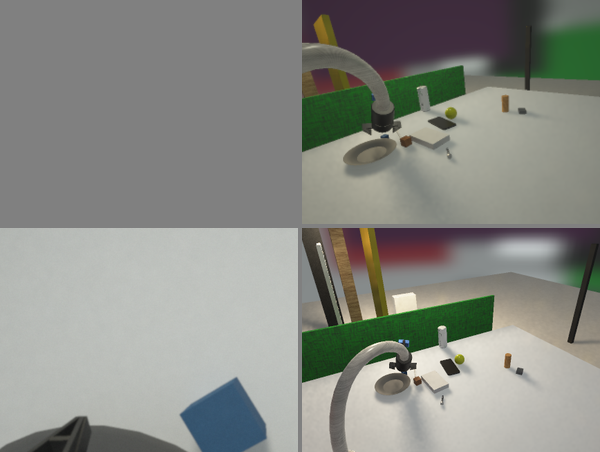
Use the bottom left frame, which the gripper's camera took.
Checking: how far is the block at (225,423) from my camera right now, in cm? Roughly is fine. about 13 cm
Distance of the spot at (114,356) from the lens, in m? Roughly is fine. about 0.17 m
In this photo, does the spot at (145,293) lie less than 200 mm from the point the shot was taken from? yes
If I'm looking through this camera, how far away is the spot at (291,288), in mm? about 143 mm
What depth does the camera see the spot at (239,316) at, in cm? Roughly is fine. about 15 cm
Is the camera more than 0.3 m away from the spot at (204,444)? no
